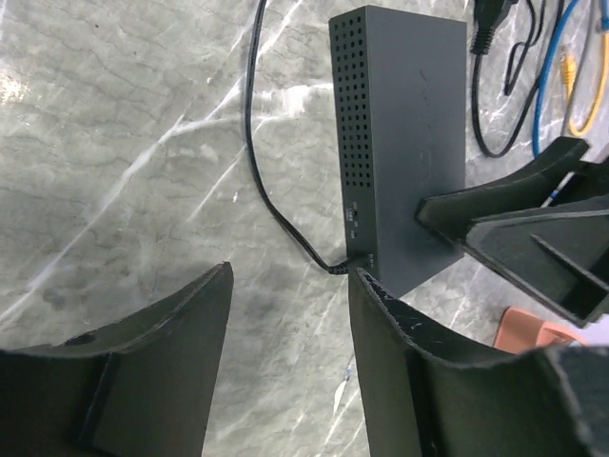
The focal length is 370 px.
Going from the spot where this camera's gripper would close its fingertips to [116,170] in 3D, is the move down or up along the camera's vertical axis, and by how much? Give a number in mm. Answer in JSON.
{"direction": "up", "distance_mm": 40}

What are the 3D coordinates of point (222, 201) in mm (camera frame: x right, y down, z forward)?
(-36, -13, 166)

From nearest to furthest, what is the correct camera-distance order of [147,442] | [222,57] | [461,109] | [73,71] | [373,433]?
1. [147,442]
2. [373,433]
3. [73,71]
4. [222,57]
5. [461,109]

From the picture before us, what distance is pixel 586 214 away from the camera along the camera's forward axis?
17.9 cm

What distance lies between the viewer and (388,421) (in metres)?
0.08

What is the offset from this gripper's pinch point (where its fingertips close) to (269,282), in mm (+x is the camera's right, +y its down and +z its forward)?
(-11, 9, 41)

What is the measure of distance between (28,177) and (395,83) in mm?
167

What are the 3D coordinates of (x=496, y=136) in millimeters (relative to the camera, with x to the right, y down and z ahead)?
(178, -87, 341)

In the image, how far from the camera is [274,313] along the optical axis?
19.6 cm

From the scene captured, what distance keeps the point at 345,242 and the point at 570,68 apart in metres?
0.41

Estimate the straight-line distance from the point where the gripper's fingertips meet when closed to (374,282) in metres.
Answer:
0.04

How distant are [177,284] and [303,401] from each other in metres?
0.11

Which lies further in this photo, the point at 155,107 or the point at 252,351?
the point at 252,351

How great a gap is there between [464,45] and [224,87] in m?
0.17

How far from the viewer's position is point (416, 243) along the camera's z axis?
0.755 feet

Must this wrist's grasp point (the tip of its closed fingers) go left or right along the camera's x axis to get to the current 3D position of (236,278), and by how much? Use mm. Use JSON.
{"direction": "left", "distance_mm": 26}

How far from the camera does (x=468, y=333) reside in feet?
1.20

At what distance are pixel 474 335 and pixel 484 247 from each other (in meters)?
0.24

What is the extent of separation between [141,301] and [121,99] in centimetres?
7.7

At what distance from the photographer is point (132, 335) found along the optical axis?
0.08 metres

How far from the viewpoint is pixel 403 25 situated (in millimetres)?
191

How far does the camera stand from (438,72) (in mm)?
218

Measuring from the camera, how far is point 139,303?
148 mm

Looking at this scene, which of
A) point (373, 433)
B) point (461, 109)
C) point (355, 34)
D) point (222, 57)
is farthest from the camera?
point (461, 109)

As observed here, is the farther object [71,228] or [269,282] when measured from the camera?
[269,282]

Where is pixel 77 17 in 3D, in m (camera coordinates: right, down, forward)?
(-0.074, -0.070, 0.121)

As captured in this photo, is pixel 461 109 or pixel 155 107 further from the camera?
pixel 461 109
